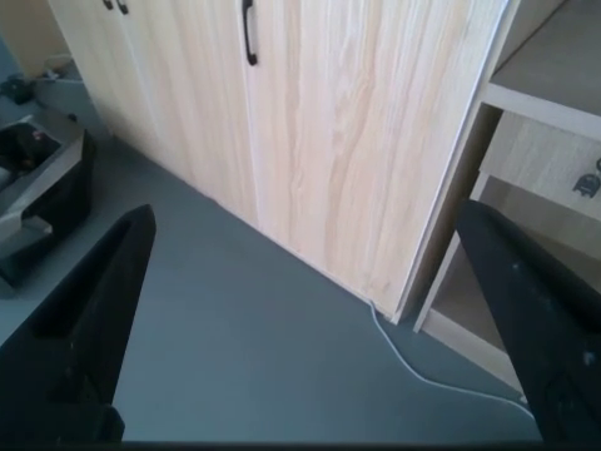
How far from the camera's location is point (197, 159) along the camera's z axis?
3.666 ft

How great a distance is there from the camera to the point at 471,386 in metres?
0.985

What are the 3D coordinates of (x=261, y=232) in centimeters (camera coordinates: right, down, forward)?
(-11.7, 2.3, 122.4)

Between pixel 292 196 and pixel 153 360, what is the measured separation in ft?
1.736

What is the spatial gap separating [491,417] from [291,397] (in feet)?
1.484

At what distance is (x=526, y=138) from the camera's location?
0.586 m

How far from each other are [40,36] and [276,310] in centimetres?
142.9

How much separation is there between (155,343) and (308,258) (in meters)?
0.446

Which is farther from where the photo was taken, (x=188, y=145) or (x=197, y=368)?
(x=188, y=145)

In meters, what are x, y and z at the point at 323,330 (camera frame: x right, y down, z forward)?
(0.059, 0.268, 1.051)

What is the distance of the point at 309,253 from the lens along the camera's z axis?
1.055 meters

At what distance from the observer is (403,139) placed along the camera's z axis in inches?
26.97

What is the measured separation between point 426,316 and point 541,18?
25.45 inches

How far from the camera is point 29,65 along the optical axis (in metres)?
1.551

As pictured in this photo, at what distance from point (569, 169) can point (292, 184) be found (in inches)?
20.12

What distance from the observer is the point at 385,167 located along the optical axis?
2.433ft

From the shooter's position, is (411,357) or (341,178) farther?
(411,357)

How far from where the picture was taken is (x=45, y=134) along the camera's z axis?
111.1cm

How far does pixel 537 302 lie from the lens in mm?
97

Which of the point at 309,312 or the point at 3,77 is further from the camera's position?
the point at 3,77

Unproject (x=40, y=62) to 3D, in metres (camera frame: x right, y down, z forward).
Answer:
(-1.045, -0.660, 1.576)

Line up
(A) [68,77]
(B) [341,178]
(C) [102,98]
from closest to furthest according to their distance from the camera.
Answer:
(B) [341,178], (C) [102,98], (A) [68,77]

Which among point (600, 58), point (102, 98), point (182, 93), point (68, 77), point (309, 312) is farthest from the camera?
point (68, 77)
